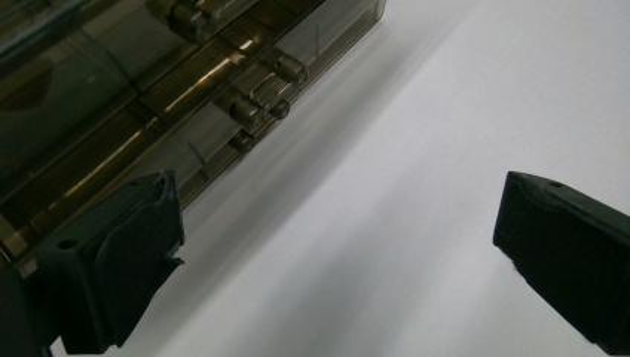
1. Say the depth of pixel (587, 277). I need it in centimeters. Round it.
Its depth is about 7 centimeters.
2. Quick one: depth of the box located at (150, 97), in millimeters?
Around 113 millimeters.
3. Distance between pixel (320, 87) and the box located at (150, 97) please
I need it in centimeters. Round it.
Around 10 centimeters.
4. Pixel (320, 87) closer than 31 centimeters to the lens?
Yes
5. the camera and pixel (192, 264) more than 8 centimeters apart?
Yes
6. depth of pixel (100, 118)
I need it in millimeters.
Its depth is about 101 millimeters.
